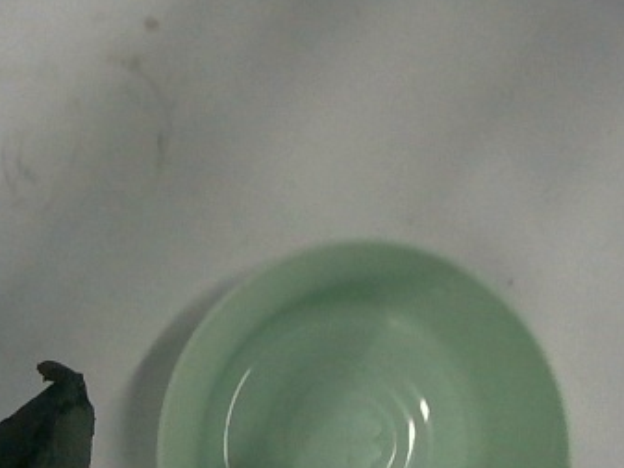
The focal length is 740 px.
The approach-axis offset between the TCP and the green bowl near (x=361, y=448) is 11 centimeters.
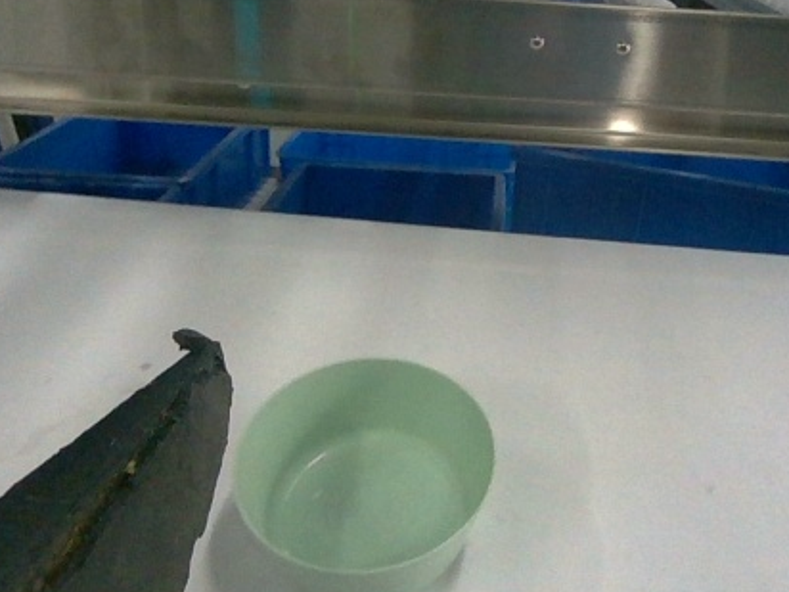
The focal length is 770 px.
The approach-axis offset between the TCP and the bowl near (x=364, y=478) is 19 centimeters.
